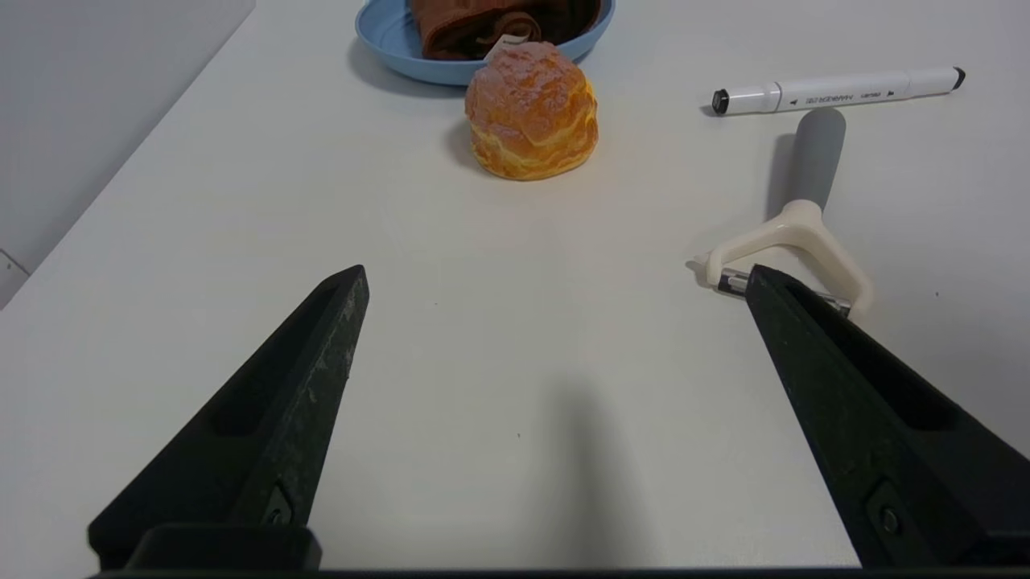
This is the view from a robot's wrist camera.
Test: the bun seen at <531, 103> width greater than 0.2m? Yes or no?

no

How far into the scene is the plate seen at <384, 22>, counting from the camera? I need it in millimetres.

That's 418mm.

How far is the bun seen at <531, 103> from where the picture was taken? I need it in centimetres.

Looks like 25.7cm.

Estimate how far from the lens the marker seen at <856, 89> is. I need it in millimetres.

I'd say 311mm.

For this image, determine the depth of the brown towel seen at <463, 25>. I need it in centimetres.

That's 33.1cm.

